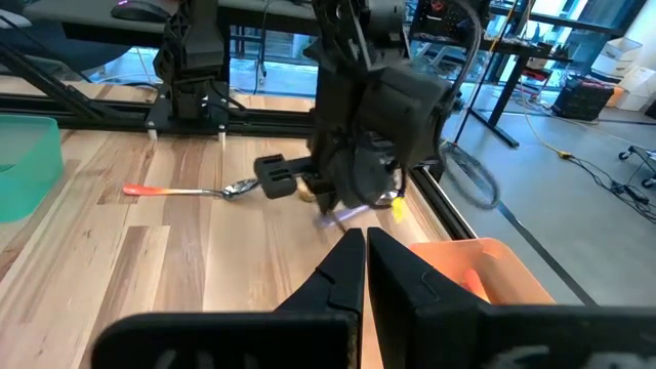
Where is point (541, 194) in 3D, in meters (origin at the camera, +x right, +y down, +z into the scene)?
(1.481, 0.070, 2.362)

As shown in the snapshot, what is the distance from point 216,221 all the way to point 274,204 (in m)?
0.080

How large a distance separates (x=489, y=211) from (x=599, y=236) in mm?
701

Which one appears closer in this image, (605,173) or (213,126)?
(213,126)

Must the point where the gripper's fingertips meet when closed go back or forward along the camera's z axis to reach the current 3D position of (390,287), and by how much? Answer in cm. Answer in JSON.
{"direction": "back", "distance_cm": 3.5}

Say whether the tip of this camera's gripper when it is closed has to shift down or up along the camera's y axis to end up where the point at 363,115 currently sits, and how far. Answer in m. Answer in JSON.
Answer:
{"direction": "up", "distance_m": 0.080}

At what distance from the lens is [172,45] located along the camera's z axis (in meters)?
0.466

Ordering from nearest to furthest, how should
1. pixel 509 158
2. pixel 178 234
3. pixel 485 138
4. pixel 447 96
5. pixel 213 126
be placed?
pixel 447 96, pixel 178 234, pixel 213 126, pixel 509 158, pixel 485 138

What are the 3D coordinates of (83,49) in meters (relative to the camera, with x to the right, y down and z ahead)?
(-1.162, -0.623, 1.522)

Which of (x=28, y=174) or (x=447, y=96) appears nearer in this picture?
(x=447, y=96)

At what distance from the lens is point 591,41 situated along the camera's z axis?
4.345 metres

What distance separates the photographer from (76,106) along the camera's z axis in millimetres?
497

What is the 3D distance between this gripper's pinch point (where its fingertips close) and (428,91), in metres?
0.200

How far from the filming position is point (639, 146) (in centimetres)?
348.5

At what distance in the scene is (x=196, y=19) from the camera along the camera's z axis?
1.477 feet

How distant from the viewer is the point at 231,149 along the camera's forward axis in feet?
1.791

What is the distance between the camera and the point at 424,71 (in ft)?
0.944

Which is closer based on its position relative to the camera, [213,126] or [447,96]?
[447,96]

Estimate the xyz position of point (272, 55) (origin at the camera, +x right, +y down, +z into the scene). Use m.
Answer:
(-0.648, -1.337, 3.449)

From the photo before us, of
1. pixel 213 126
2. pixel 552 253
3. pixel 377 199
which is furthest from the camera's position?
pixel 552 253

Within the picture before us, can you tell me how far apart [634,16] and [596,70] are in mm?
673

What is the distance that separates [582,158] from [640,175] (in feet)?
1.509

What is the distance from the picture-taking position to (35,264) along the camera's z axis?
0.321m

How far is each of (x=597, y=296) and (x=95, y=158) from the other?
211.5 cm

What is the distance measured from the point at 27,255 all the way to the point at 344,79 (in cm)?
35.7

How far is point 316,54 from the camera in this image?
1.029ft

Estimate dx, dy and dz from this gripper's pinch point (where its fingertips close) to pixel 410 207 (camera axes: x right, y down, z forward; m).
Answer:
(0.105, 0.017, 0.396)
